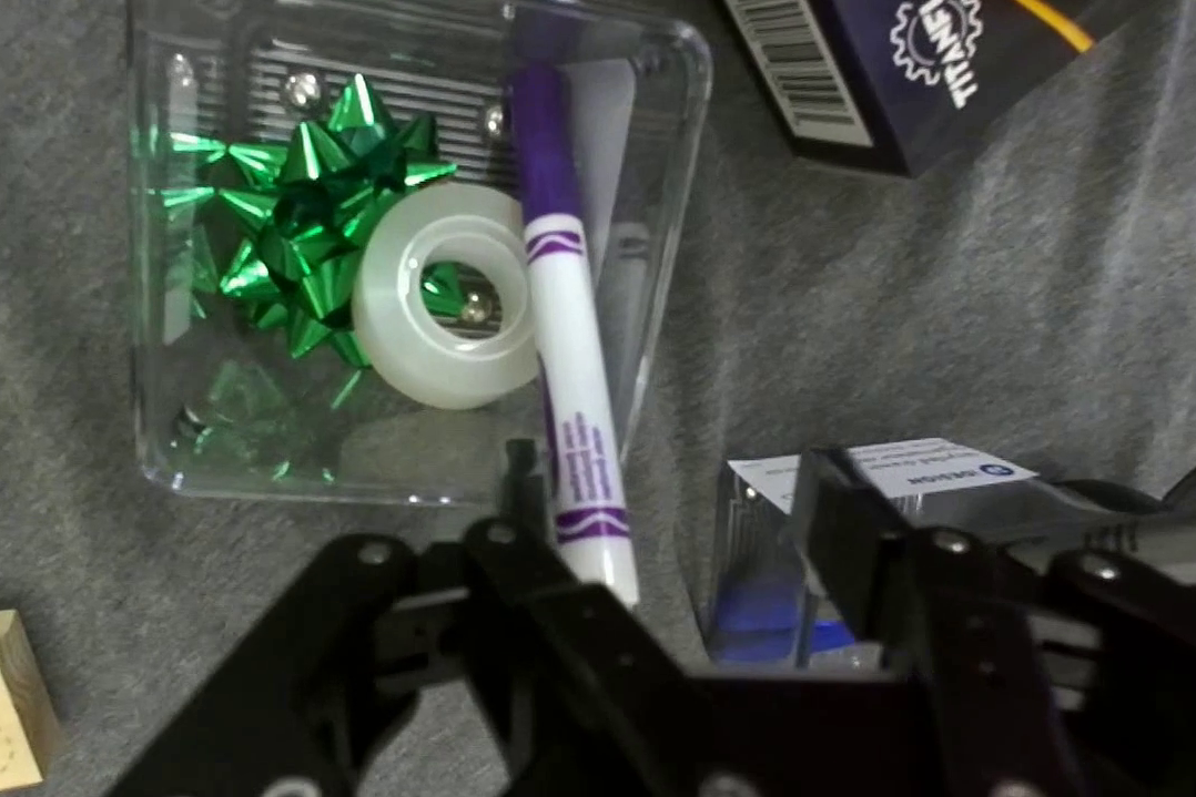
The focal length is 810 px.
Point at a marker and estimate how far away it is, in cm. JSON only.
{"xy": [574, 356], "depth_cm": 17.4}
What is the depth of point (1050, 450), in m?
0.303
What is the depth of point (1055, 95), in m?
0.252
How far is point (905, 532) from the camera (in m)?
0.129
